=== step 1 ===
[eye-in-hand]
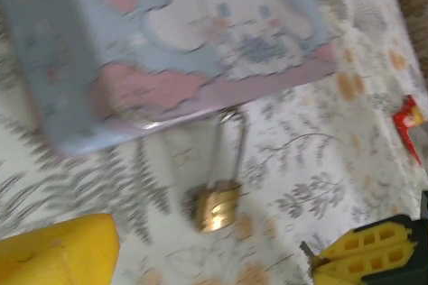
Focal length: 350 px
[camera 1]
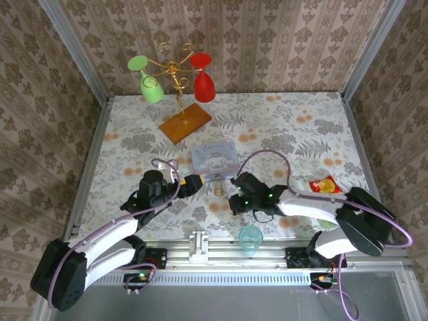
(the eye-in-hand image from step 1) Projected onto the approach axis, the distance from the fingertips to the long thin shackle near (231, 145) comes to 14.3 cm.
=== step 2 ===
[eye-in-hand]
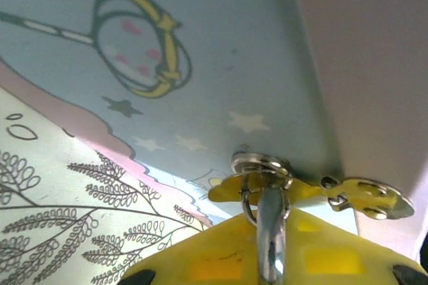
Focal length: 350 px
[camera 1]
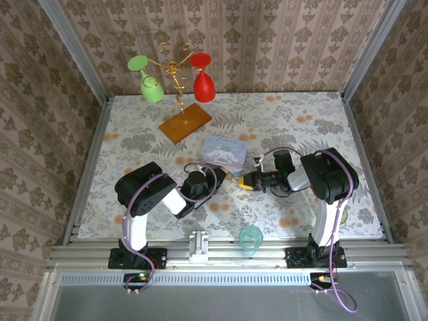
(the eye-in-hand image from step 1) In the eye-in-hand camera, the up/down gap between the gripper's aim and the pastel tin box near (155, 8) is 4.3 cm up.
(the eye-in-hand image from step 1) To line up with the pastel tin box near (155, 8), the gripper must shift left.
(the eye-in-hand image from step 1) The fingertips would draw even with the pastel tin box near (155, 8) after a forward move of 7.4 cm.
